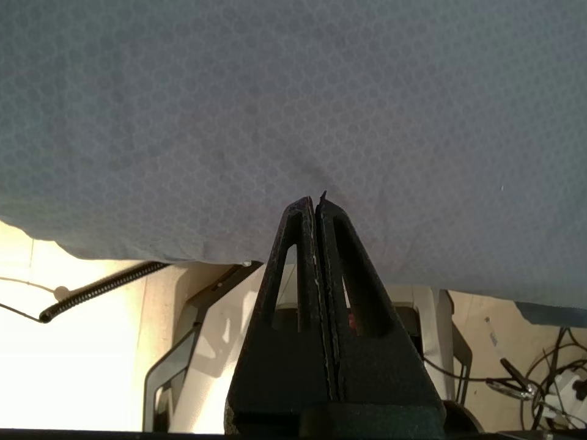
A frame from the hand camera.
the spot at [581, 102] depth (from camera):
0.28 m
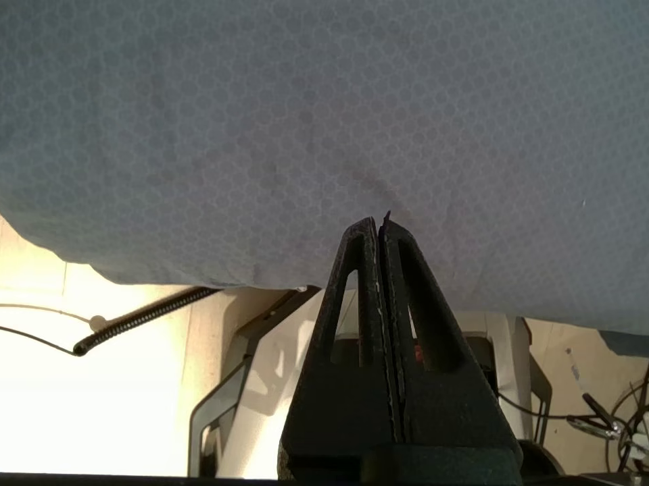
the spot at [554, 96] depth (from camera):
0.24 m
